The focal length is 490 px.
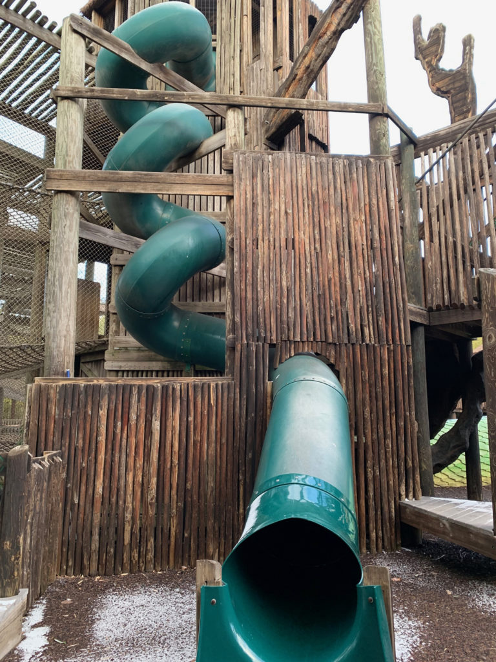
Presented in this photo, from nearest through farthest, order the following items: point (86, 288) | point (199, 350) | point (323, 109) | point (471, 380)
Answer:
point (323, 109), point (199, 350), point (471, 380), point (86, 288)

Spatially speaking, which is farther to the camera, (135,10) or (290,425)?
(135,10)

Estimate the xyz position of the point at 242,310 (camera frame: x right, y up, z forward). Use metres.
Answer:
(-0.06, 0.21, 5.08)

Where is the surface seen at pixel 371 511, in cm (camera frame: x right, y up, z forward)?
(121, -177, 483)

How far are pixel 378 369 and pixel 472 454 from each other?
4178 mm

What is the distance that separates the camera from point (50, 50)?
26.1 feet

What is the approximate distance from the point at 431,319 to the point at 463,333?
4.13ft

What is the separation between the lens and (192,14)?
22.4 feet

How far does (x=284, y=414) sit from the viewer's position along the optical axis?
10.8 feet

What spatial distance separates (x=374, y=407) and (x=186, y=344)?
115 inches

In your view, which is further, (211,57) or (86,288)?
(86,288)

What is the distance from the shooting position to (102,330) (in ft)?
66.8

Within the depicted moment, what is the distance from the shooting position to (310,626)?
2475 millimetres

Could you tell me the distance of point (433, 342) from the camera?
8.46 metres

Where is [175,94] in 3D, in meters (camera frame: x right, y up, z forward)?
(-0.76, 2.51, 5.19)

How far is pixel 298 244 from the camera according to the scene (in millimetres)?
5312

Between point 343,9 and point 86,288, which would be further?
point 86,288

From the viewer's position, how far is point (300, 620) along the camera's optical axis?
2525 millimetres

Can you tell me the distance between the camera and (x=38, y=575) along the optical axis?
374cm

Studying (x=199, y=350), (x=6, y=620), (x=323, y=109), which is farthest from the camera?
(x=199, y=350)

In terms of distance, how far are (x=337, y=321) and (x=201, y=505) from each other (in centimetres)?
229

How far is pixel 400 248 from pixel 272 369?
1.95 m

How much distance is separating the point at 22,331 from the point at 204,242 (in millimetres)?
6643
